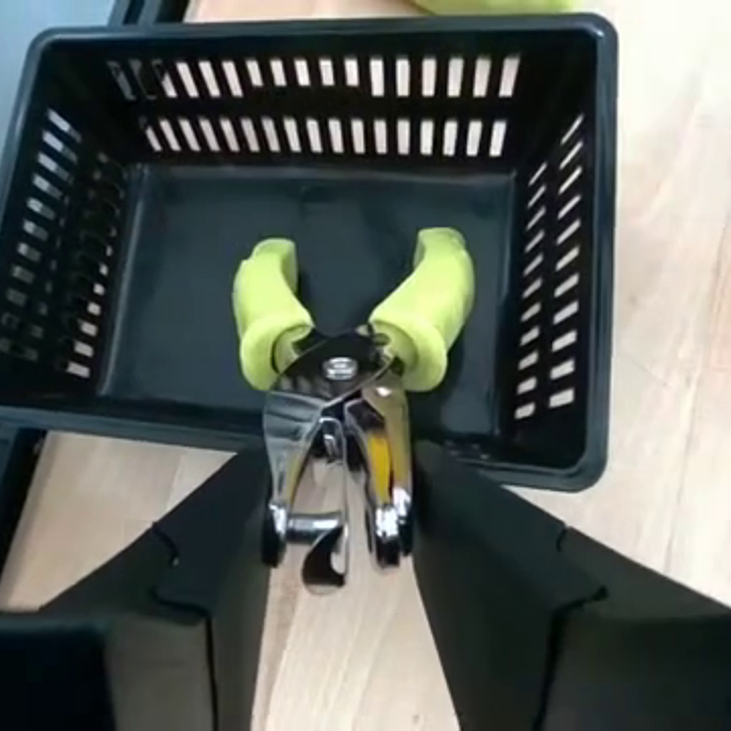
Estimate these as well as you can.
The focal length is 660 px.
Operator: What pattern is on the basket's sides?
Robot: They have rows of small rectangular slots.
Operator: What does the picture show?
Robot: A gripper holds a shiny metal hand tool with yellow-green handles over the edge of a black plastic basket on a pale wooden surface.
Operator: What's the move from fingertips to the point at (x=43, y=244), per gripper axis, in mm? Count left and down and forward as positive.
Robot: (+81, -20, +95)
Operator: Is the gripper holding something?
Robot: Yes, a hand tool.
